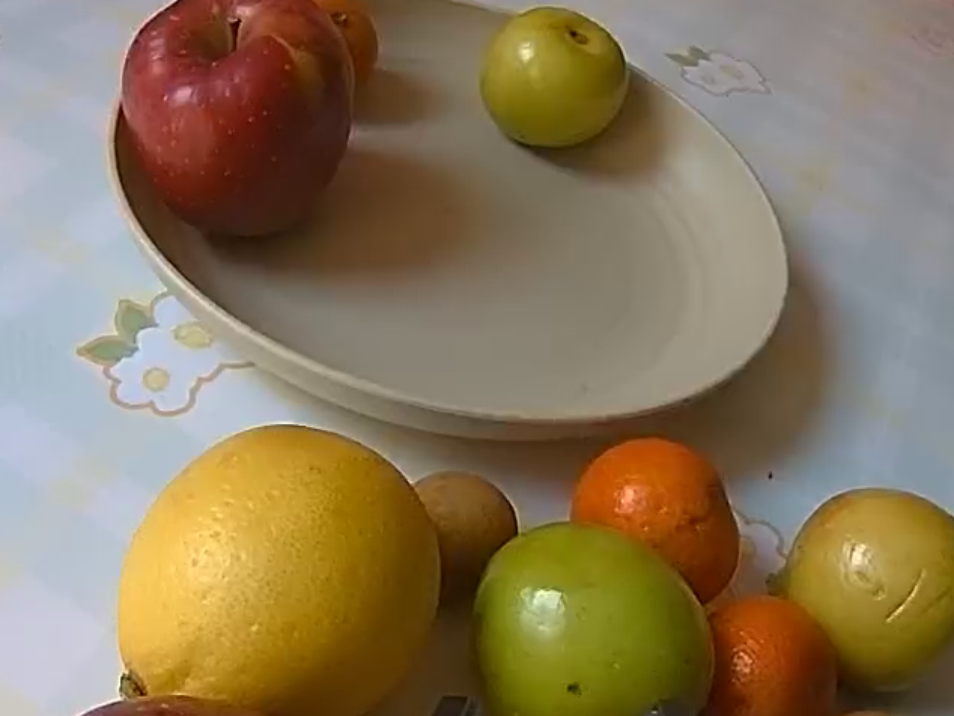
If the arm swaps the places of the dark red apple at (240, 80) and the green apple at (557, 72), which way does the green apple at (557, 72) travel in the image, left or right?
Options: right | left
left
Is there more horizontal room between the dark red apple at (240, 80) and the left edge of the photo than between it and the right edge?
Options: no | yes
no
